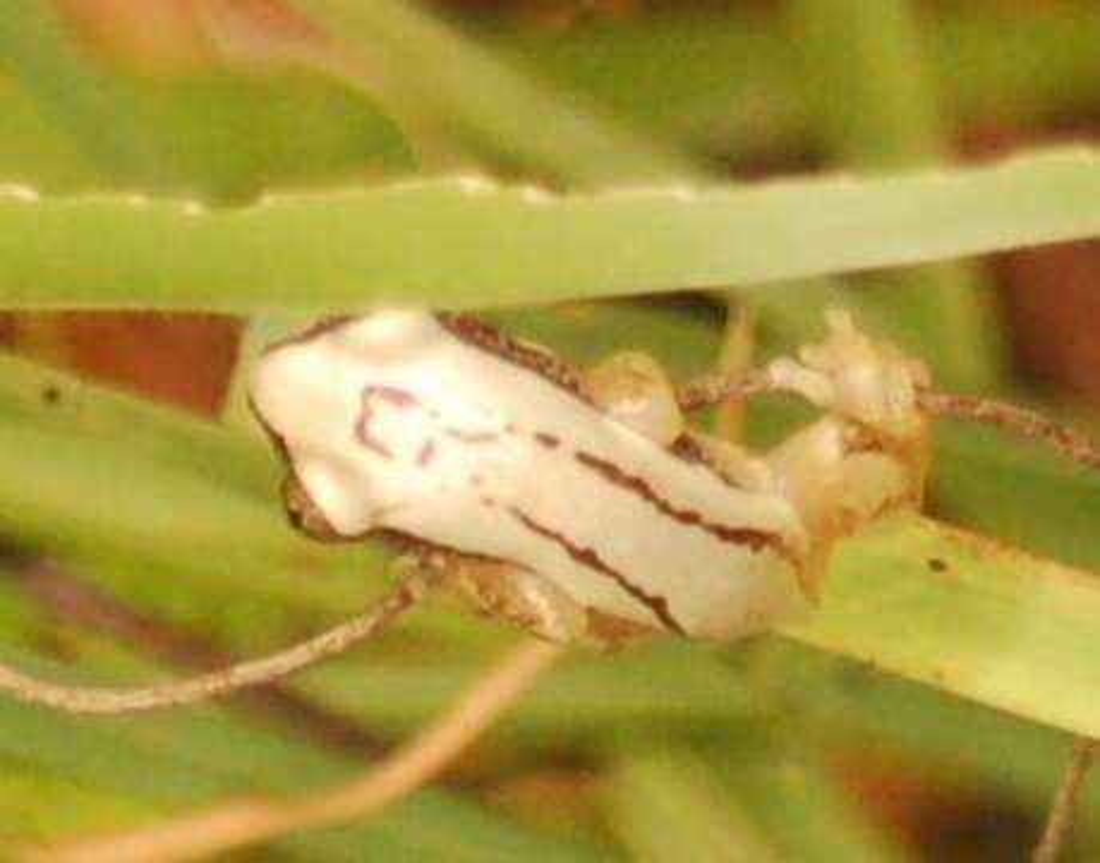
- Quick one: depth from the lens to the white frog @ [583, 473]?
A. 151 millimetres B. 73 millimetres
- A
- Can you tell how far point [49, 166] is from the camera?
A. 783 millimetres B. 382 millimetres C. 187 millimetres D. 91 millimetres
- C
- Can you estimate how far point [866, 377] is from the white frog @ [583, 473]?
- 20 millimetres
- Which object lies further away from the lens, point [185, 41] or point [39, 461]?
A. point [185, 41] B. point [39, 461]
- A
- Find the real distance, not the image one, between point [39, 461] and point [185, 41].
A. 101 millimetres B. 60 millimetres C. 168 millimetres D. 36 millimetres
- D
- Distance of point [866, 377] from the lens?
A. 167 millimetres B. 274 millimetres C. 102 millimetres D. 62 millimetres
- A
